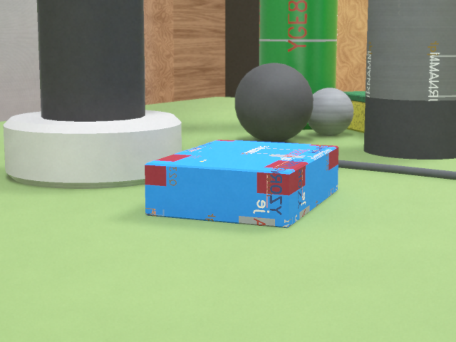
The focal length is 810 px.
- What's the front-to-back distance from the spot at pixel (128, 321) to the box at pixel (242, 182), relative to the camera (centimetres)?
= 11.9
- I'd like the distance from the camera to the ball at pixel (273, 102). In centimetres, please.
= 60.3
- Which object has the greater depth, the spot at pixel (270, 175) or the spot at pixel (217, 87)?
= spot at pixel (217, 87)
